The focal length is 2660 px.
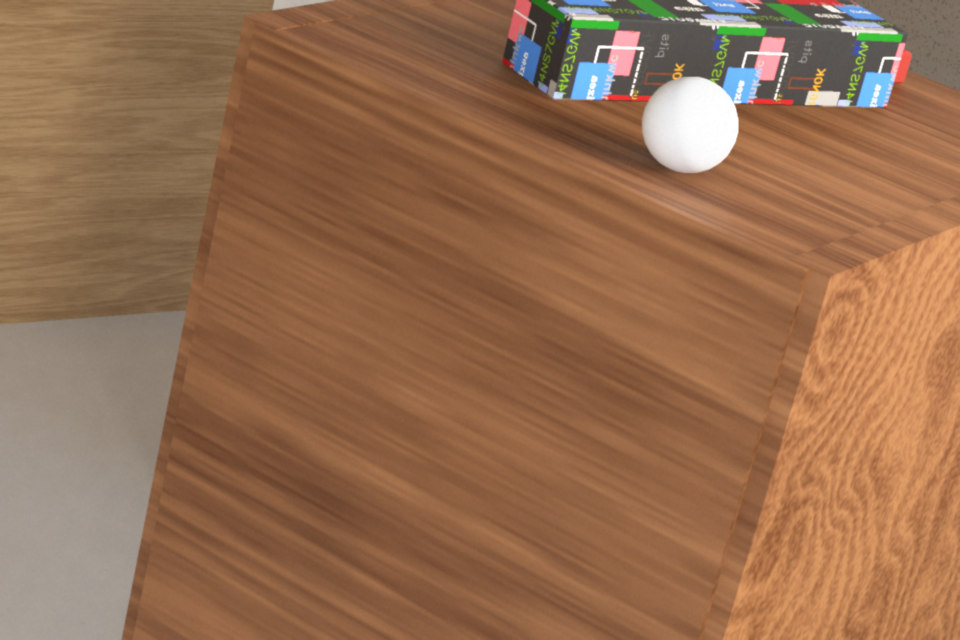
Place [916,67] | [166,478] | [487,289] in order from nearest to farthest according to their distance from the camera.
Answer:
[487,289] → [166,478] → [916,67]

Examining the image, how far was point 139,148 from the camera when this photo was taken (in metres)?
4.187

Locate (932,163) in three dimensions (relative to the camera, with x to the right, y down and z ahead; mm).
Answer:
(197, -68, 1160)

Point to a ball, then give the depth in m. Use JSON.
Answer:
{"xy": [689, 124], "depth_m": 1.047}

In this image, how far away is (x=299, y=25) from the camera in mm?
1137

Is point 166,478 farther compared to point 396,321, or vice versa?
point 166,478

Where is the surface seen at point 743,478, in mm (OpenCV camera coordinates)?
(102, 61, 1031)

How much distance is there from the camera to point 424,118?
1.085m

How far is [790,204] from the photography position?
1.065 m

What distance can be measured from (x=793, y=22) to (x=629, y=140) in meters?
0.130

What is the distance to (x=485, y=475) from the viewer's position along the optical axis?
1.103 meters

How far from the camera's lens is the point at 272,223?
1142 millimetres

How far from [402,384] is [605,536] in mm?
112

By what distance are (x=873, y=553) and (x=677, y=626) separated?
138 millimetres

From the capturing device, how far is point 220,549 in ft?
3.928

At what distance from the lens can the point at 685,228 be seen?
3.359ft

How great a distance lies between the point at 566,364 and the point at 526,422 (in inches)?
1.32
